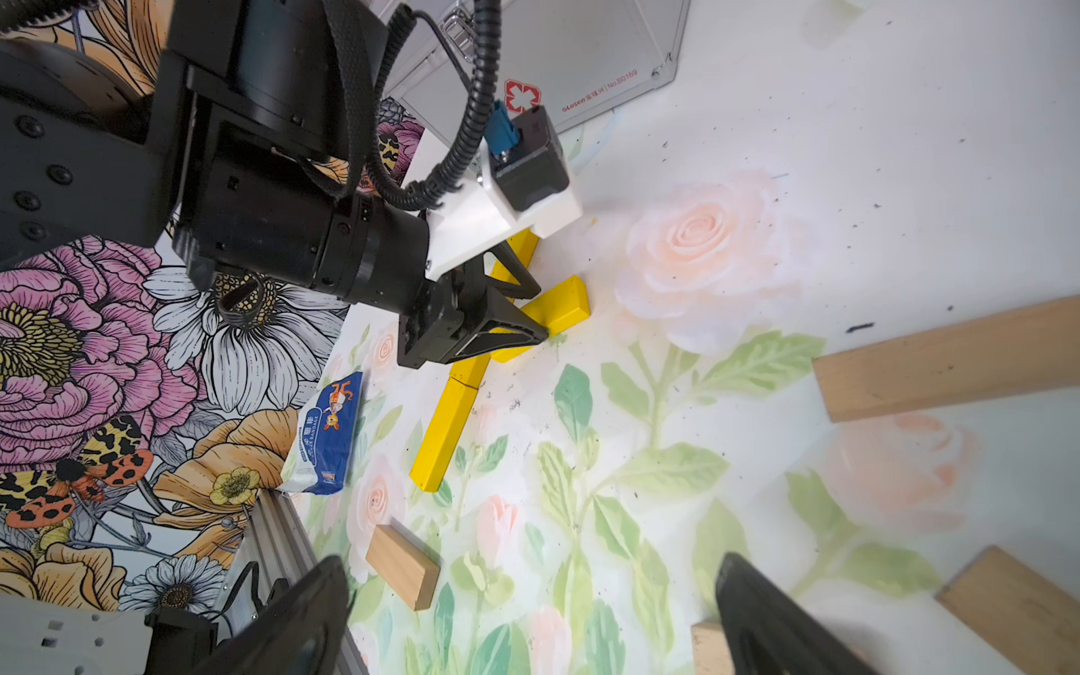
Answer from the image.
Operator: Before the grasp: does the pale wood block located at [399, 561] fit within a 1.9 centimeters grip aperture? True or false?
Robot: false
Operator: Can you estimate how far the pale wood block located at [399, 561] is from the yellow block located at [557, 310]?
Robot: 23.1 centimeters
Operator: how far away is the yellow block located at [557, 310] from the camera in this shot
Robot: 28.8 centimeters
